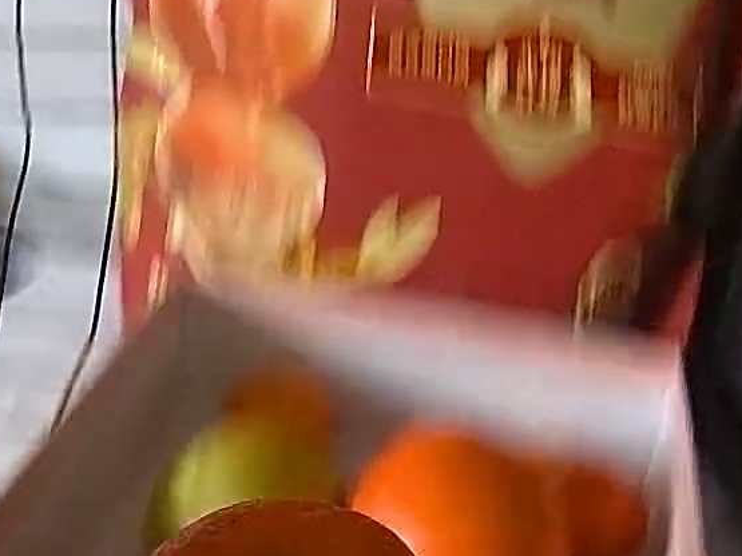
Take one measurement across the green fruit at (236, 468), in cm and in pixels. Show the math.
Actual span: about 5.5 cm
Edges: (161, 485), (327, 448)
Span in the image = sqrt((327 - 161)^2 + (485 - 448)^2) = 170 px
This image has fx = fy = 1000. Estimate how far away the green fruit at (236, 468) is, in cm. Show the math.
Distance = focal length * actual span / span in the image = 1000 * 5.5 / 170 = 32.4 cm
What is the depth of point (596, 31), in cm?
31.2
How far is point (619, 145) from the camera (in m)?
0.326
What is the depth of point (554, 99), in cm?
32.6
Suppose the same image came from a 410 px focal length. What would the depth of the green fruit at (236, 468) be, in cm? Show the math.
Distance = focal length * actual span / span in the image = 410 * 5.5 / 170 = 13.3 cm
